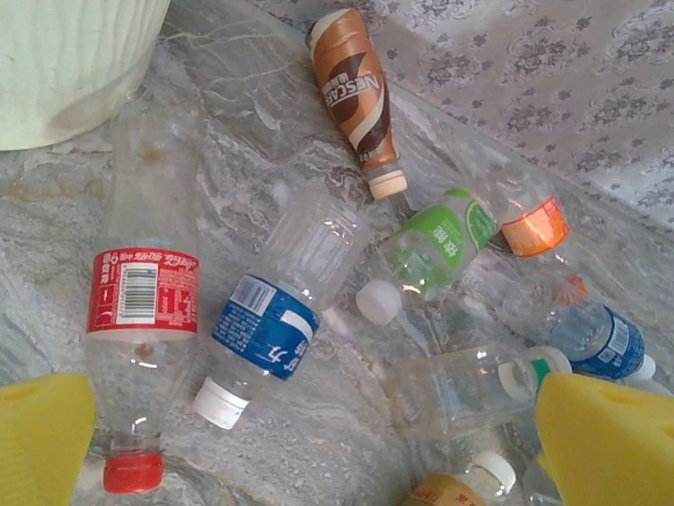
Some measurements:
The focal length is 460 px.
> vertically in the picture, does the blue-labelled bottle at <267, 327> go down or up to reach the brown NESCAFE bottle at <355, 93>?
up
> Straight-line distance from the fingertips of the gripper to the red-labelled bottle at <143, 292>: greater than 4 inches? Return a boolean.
true
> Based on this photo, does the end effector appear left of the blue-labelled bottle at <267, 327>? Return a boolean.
false
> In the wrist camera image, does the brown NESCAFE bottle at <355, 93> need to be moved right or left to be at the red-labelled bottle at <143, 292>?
left
